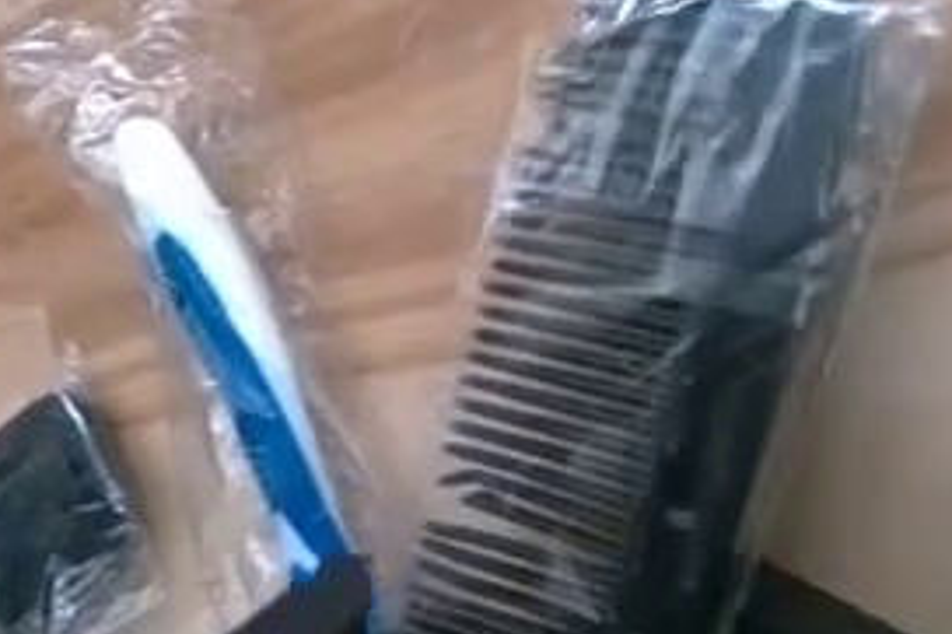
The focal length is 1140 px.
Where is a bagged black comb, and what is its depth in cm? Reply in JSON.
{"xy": [726, 85], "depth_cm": 9.0}
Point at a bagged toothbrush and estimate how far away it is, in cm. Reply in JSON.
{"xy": [141, 85], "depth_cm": 15.1}
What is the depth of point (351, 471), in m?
0.135
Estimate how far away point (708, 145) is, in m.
0.091
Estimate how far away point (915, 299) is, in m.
0.102
